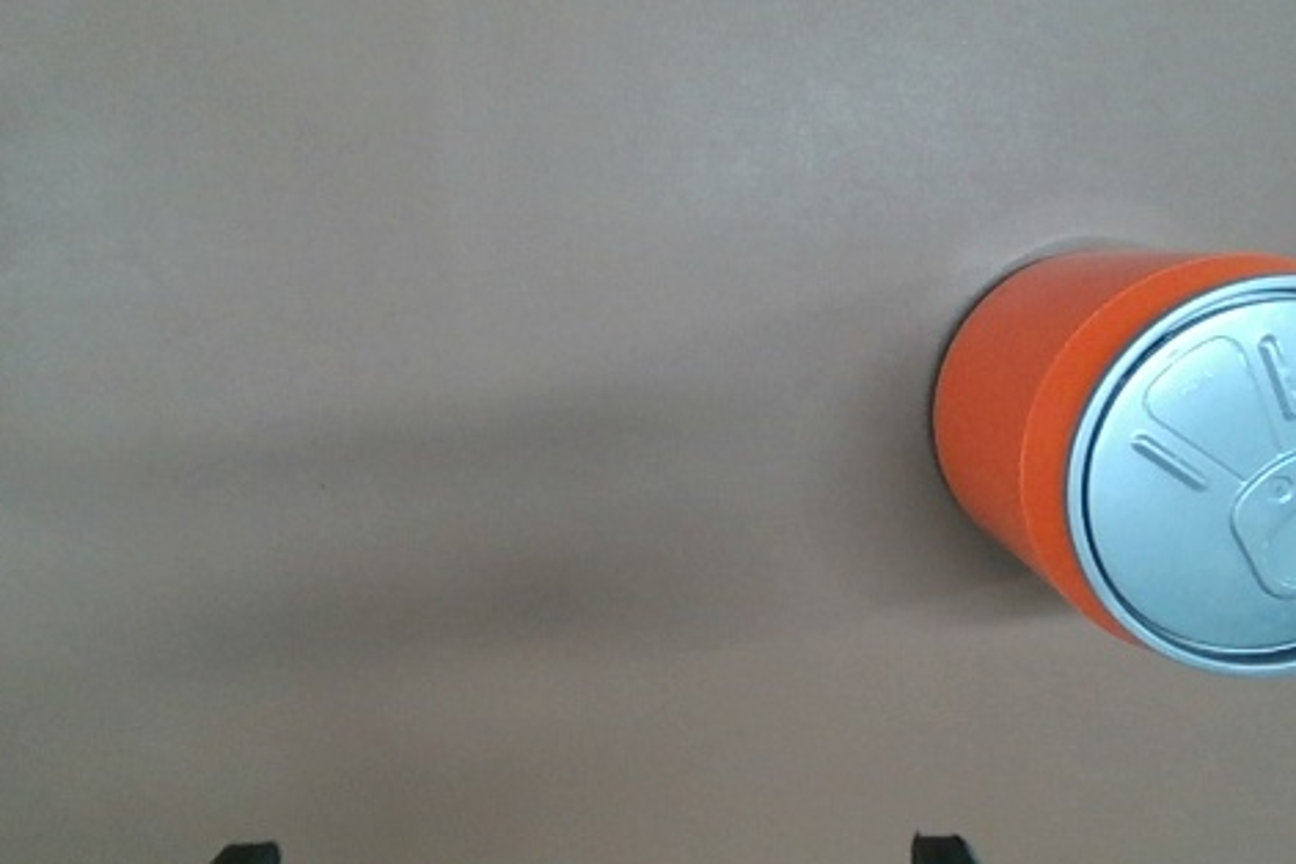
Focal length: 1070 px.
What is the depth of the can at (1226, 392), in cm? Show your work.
Physical span ≈ 16.5 cm
Opposite edges: (1129, 637), (1281, 256)
Span in the image = √((1281 − 1129)² + (637 − 256)²) = 410 px
Depth = focal length × physical span ÷ span in the image = 1070 × 16.5 ÷ 410 = 43.1 cm
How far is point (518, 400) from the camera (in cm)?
62.5
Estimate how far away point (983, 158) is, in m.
0.591
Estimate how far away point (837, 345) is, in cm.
61.5
